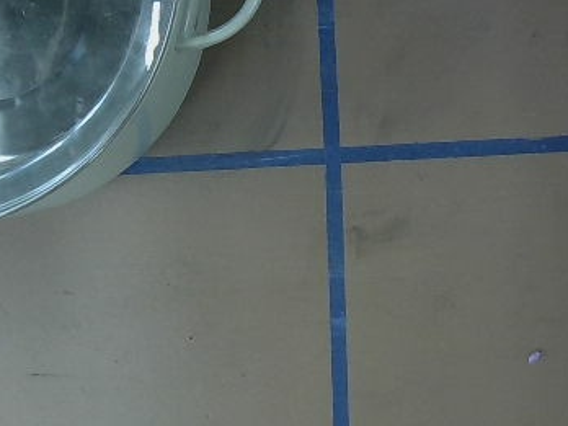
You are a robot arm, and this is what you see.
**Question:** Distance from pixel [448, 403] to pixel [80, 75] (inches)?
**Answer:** 11.7

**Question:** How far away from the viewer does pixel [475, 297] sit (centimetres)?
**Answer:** 46.8

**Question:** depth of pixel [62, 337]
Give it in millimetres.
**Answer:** 466

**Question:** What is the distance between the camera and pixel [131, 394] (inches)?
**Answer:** 18.6

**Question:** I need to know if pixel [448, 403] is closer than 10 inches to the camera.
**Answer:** no

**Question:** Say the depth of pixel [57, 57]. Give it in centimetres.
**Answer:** 37.7

